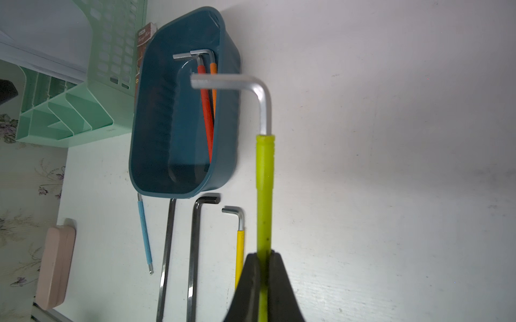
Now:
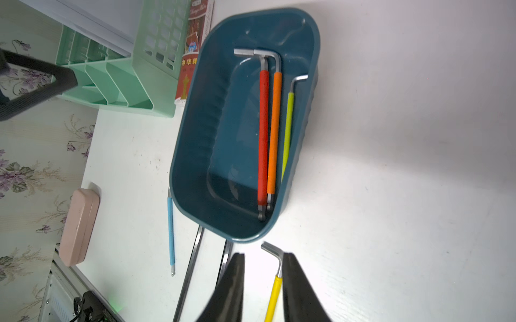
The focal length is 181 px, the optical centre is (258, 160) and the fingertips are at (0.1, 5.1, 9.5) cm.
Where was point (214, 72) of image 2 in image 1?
[159, 76]
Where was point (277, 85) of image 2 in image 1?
[213, 74]
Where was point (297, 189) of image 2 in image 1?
[242, 150]
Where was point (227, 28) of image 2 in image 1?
[161, 39]
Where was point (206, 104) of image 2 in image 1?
[157, 104]
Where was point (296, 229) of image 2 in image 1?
[247, 184]
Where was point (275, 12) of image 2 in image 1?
[192, 13]
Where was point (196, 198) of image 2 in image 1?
[159, 185]
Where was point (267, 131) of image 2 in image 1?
[210, 112]
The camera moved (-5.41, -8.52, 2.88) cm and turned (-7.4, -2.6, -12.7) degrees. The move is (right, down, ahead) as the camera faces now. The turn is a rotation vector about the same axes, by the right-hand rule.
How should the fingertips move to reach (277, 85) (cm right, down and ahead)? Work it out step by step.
Match in image 1: (213, 74)
Lens distortion: small
Without the rotation = (213, 74) rotated by (7.4, 2.6, 12.7) degrees = (242, 37)
Parallax in y = 37 - 85 = -48 px
Pixels from centre = 37 - 160 = -123 px
Depth = (focal length * move down - pixels from centre * move ahead) / parallax = (181 * (-8.52) - (-123) * 2.88) / (-48) = (-1542.12 - (-354.24)) / (-48) = -1187.88 / (-48) = 24.7 cm
Right of the camera ≈ 2.6 cm
Down from the camera ≈ -9.5 cm
From the fingertips = (right, down, depth) - fingertips = (2.6, -9.5, 24.7) - (0.1, 5.1, 9.5) = (2.5, -14.6, 15.2) cm
Between the fingers? no
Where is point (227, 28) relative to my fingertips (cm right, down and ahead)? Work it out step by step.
Match in image 1: (161, 39)
Lens distortion: small
Without the rotation = (161, 39) rotated by (7.4, 2.6, 12.7) degrees = (195, -15)
Parallax in y = -15 - 28 = -43 px
Pixels from centre = -15 - 160 = -175 px
Depth = (focal length * move down - pixels from centre * move ahead) / parallax = (181 * (-8.52) - (-175) * 2.88) / (-43) = (-1542.12 - (-504)) / (-43) = -1038.12 / (-43) = 24.1 cm
Right of the camera ≈ -4.1 cm
Down from the camera ≈ -16.3 cm
From the fingertips = (right, down, depth) - fingertips = (-4.1, -16.3, 24.1) - (0.1, 5.1, 9.5) = (-4.2, -21.4, 14.6) cm
Between the fingers? no
